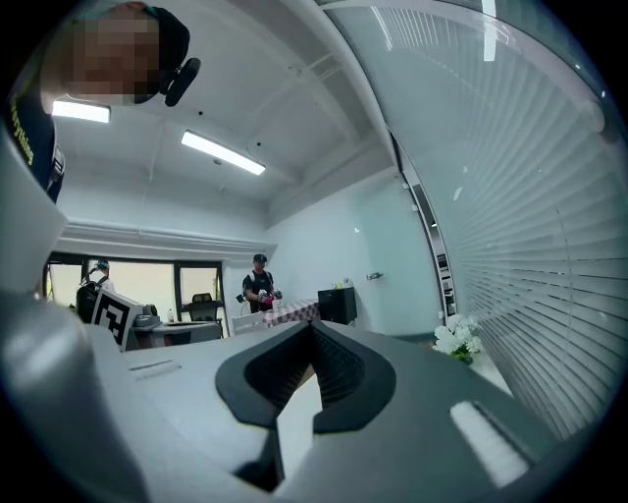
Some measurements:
- How far from the camera would you say the person at <257, 285> is? Give it in meters. Use a full sentence.
- In camera coordinates, the person at <257, 285> has a depth of 2.18 meters.
- What is the true 3D distance from the point at <248, 306> to the person at <257, 285>? Give it in meters. Use a full sentence.
- The direct distance between the point at <248, 306> and the person at <257, 285> works out to 1.19 meters.
- Please report the distance between the lens and the point at <392, 214>. Give it in meters. Use a full sentence.
- The z-distance from the camera to the point at <392, 214> is 1.91 meters.
- how far away is the point at <293, 286> from the point at <294, 145>
Give it in meters. Use a full sentence.
- A straight line from the point at <294, 145> to the point at <293, 286> would be 2.77 meters long.
- Find the distance between the point at <312, 314> and the camera. Give it in meters. Use a full sentence.
- The distance from the camera to the point at <312, 314> is 2.05 meters.
- For this image, is the point at <294, 145> less than 5.3 meters away from the camera?
- Yes.
